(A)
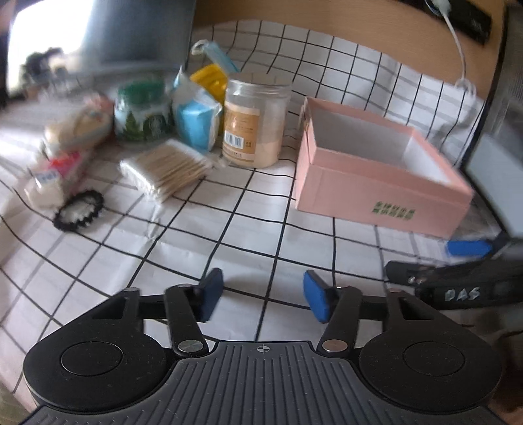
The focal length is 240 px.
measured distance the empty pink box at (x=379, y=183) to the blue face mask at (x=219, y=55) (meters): 0.255
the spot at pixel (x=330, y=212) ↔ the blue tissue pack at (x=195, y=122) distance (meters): 0.185
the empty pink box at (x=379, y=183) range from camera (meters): 0.214
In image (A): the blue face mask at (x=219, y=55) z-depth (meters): 0.269
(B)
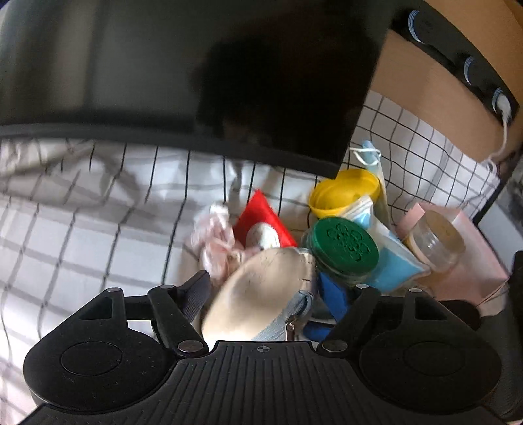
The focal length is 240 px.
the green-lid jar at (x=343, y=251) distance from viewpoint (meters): 0.191
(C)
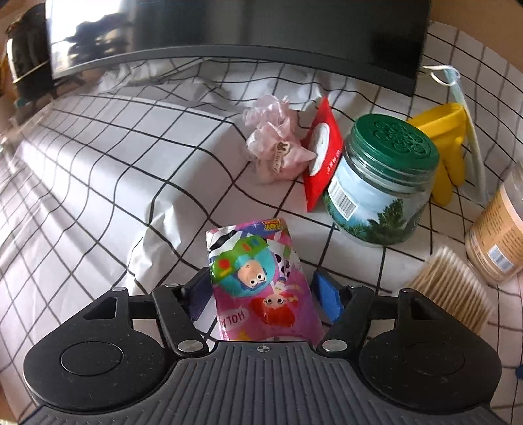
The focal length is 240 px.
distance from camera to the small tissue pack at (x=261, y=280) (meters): 0.122
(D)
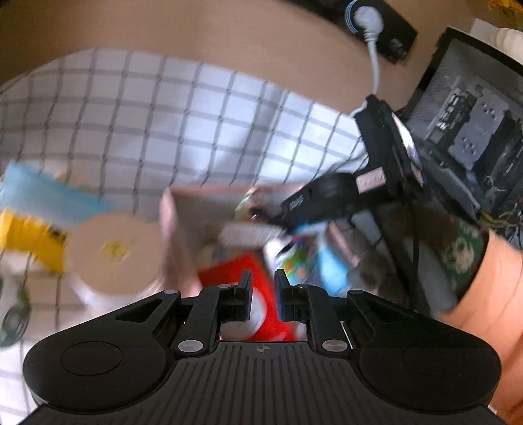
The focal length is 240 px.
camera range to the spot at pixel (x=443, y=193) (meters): 0.318
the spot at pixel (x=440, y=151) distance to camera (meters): 0.322
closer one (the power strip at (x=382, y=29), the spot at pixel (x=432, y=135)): power strip at (x=382, y=29)
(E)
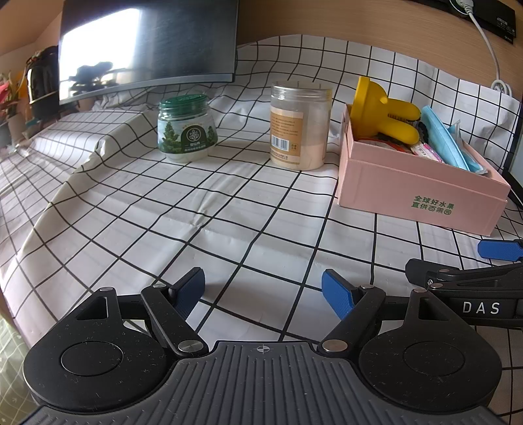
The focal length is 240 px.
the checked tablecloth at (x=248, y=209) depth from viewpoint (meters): 0.206
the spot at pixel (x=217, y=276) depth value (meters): 0.151
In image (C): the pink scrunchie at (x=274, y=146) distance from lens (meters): 0.200
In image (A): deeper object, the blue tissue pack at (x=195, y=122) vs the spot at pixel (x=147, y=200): blue tissue pack at (x=195, y=122)
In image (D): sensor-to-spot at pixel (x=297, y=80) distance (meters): 0.303
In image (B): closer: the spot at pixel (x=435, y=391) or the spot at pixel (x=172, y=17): spot at pixel (x=435, y=391)
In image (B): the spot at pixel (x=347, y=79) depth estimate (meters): 0.191
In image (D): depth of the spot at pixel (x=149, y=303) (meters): 0.081
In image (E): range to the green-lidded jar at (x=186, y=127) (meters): 0.259
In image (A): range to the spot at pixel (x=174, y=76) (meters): 0.306
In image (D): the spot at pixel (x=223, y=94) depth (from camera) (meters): 0.278
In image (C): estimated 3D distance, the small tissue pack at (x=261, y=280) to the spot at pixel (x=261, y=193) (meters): 0.097
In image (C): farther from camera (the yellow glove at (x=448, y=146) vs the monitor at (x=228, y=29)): monitor
